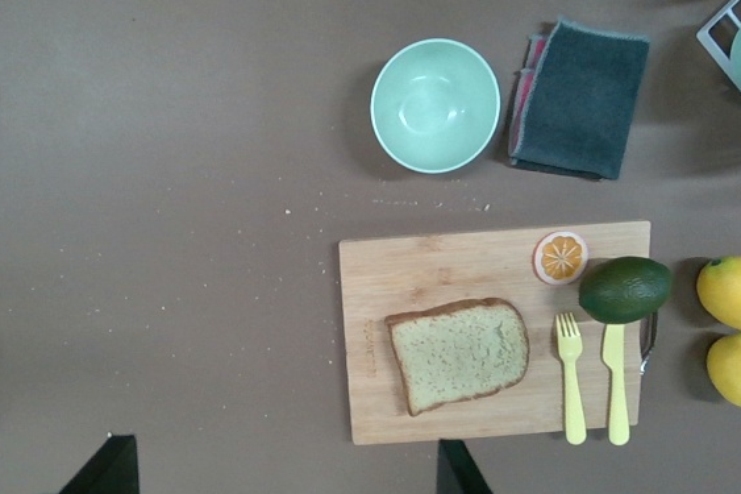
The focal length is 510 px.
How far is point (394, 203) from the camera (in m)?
0.545
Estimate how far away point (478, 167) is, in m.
0.537
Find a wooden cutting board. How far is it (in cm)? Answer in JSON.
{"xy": [394, 275], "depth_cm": 54.8}
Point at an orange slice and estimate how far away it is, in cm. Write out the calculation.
Position in the image: (561, 257)
Opposite edges: (533, 257), (588, 257)
Size in pixels = 588 - 533 = 55 px
Physical size ≈ 5.8 cm
Depth = focal length * physical size / size in pixels = 510 * 5.8 / 55 = 53.8 cm
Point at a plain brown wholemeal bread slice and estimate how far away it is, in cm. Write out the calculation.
Position in the image: (461, 349)
Opposite edges: (399, 366), (525, 332)
Size in pixels = sqrt((525 - 399)^2 + (366 - 332)^2) = 131 px
Physical size ≈ 13.9 cm
Depth = focal length * physical size / size in pixels = 510 * 13.9 / 131 = 54.1 cm
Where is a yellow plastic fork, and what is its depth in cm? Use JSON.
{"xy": [569, 343], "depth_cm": 54.9}
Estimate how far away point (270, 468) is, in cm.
60.9
